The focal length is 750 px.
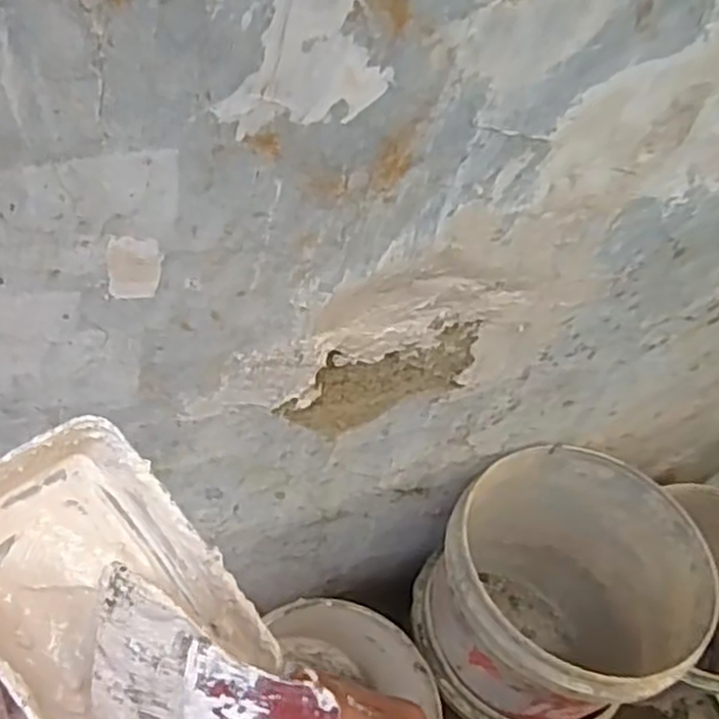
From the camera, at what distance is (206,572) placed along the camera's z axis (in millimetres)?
374

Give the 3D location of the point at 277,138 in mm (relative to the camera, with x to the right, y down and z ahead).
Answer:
(-53, -135, 472)

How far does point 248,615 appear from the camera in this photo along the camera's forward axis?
37.3 centimetres

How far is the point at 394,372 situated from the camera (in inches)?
31.05

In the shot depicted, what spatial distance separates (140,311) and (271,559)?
64.4 centimetres

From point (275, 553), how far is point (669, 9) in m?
0.829

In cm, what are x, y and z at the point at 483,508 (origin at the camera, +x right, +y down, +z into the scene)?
(18.6, 23.4, 119.3)

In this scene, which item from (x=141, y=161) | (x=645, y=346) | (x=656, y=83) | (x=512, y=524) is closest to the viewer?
(x=141, y=161)

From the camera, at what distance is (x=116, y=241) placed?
48.8 cm

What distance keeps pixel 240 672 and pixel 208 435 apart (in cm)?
47.1

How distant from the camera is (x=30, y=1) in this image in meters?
0.346

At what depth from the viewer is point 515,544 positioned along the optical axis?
49.30 inches

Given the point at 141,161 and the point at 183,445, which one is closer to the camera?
the point at 141,161

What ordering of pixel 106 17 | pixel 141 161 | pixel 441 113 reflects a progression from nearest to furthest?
1. pixel 106 17
2. pixel 141 161
3. pixel 441 113

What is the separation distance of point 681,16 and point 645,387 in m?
0.617

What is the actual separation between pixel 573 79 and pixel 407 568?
3.249 ft

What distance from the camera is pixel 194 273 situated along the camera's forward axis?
1.779ft

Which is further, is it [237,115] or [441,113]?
[441,113]

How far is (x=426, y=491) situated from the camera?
3.537ft

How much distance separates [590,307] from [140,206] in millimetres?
507

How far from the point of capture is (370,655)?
123.7 centimetres

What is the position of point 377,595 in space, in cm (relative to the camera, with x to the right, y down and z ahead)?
(2.9, 44.1, 139.1)
